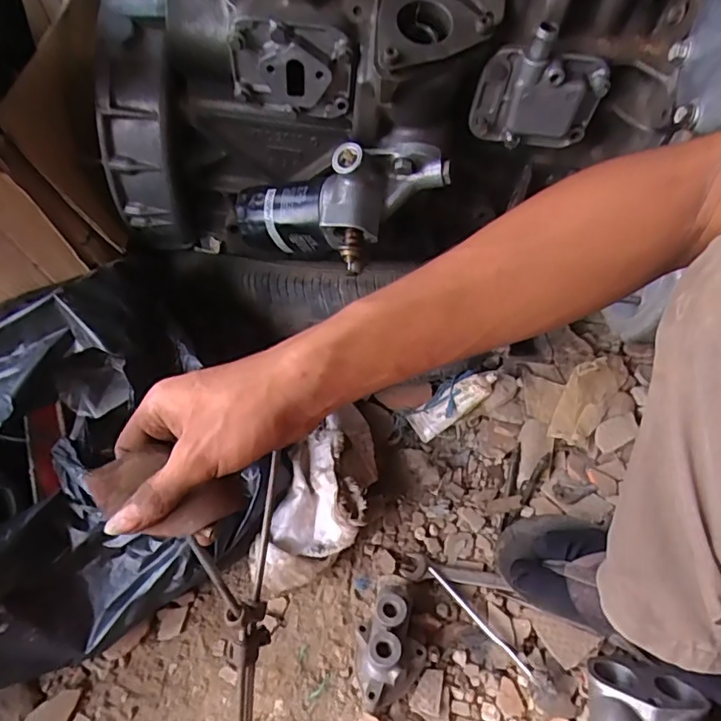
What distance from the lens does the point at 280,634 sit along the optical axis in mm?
573

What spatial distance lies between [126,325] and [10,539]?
0.217 meters

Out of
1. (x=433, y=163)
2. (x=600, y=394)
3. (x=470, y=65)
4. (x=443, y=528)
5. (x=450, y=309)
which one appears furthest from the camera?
(x=600, y=394)

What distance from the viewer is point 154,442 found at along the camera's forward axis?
12.29 inches

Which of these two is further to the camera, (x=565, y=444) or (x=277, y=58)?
(x=565, y=444)

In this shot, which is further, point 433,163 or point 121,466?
point 433,163

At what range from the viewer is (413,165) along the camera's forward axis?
1.713 feet

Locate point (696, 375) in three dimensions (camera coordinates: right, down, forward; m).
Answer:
(0.165, 0.007, 0.262)

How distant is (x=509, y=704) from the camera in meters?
0.531

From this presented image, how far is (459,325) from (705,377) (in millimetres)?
121

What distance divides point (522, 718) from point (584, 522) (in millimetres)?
211

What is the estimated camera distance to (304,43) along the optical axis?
47.1 cm

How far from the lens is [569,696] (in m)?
0.519

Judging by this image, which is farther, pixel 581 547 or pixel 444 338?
pixel 581 547

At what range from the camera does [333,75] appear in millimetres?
490

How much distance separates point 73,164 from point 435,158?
0.414m

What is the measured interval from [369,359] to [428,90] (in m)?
0.291

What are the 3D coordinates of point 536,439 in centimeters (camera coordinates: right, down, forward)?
(22.8, 10.3, 69.2)

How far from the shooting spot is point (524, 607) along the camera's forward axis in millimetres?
576

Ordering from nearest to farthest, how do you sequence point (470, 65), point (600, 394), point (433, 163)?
point (470, 65)
point (433, 163)
point (600, 394)

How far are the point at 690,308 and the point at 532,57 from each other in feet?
1.002

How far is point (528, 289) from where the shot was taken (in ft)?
0.956

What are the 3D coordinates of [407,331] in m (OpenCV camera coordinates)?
(0.026, -0.016, 0.289)
